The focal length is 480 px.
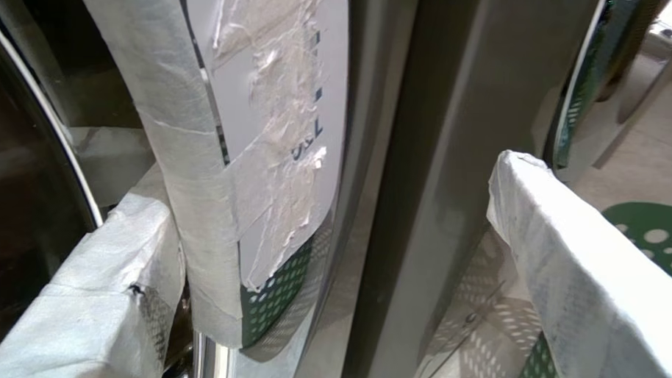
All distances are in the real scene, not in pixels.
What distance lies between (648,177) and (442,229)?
905 mm

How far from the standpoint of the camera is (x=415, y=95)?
0.221 meters

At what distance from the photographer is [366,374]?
1.359 feet

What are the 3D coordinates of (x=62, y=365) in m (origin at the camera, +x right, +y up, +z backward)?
(-0.037, -0.024, -0.064)

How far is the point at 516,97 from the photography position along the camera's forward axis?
0.245m

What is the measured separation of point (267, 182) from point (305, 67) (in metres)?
0.028

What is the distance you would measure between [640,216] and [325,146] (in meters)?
0.449

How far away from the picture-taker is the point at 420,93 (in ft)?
0.721

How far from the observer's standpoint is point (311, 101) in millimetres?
119

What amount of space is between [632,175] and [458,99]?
0.950 meters

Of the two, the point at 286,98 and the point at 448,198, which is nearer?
the point at 286,98

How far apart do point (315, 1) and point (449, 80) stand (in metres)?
0.120

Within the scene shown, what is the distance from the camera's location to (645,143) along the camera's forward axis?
110.1 cm

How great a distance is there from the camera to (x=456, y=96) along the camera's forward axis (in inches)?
8.71

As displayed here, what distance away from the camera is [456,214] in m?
0.298

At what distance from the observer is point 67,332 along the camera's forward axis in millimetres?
69

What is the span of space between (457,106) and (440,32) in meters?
0.040

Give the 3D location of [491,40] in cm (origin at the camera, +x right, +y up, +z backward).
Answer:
(6.5, 6.3, -20.6)

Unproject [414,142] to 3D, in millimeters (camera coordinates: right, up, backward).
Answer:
(38, 23, -239)

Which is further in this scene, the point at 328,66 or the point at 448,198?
the point at 448,198
